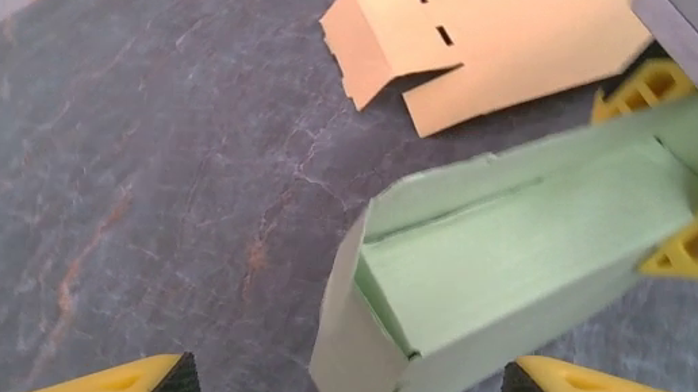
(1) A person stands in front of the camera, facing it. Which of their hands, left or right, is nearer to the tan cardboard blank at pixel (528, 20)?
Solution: left
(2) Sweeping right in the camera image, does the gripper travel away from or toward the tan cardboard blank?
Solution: toward
